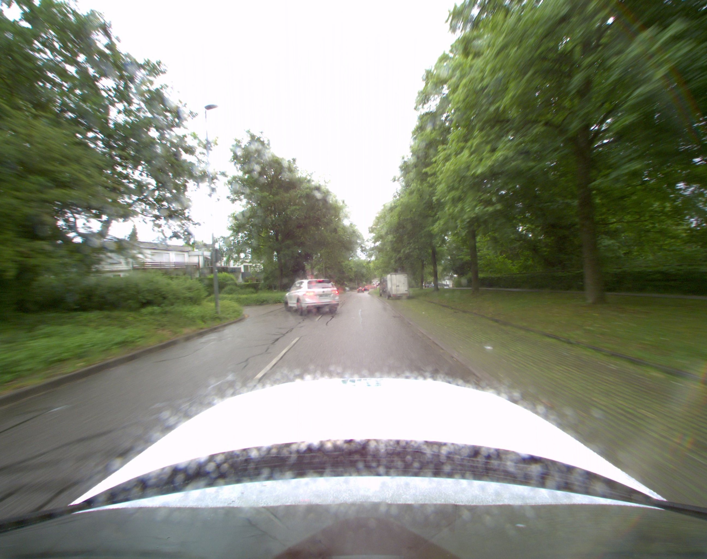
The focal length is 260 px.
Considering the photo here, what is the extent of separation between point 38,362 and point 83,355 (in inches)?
30.9

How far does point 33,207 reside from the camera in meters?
6.58

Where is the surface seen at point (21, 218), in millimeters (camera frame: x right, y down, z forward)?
(-8065, -1398, 6331)

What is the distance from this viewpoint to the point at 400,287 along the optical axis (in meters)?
20.4

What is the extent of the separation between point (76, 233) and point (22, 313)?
283 cm

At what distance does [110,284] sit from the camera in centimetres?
913

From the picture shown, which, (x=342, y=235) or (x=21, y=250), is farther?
(x=342, y=235)

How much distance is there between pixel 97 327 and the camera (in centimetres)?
688

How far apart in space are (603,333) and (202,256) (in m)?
46.2

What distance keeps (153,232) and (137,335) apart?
11100 mm

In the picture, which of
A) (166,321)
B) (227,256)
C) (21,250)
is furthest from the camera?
(227,256)

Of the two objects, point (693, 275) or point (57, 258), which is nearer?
point (57, 258)

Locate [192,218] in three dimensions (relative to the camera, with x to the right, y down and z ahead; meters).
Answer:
(-9.55, -3.40, 15.24)

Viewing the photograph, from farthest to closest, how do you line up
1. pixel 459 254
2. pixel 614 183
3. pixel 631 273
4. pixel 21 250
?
1. pixel 459 254
2. pixel 631 273
3. pixel 21 250
4. pixel 614 183

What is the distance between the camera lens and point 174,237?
1310 cm

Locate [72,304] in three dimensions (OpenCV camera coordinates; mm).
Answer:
(-9366, 848, 8649)

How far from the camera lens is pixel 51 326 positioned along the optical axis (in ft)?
19.8

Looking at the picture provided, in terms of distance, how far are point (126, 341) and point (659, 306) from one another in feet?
44.0

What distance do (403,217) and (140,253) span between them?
399 inches

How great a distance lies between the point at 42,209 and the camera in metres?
6.76

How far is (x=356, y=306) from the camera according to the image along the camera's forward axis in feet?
51.5

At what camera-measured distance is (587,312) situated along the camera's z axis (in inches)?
278

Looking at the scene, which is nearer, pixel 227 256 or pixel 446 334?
pixel 446 334
